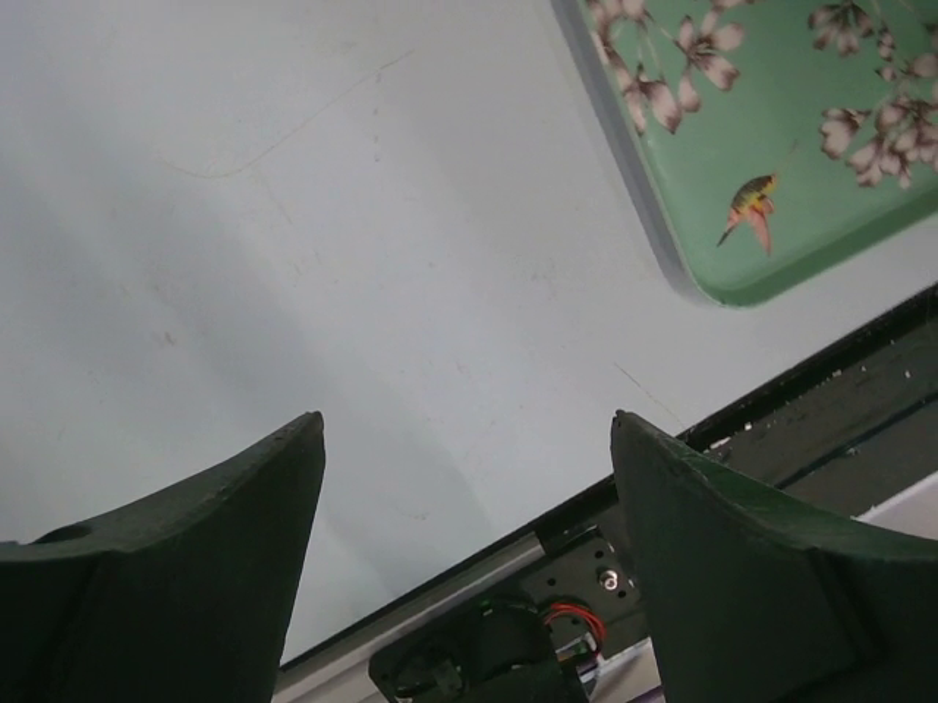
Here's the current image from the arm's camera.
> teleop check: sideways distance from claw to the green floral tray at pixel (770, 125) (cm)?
right 19.6 centimeters
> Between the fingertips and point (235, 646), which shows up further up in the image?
the fingertips
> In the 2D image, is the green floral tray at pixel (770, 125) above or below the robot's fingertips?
above
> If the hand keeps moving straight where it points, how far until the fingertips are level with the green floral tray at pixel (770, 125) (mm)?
about 270 millimeters
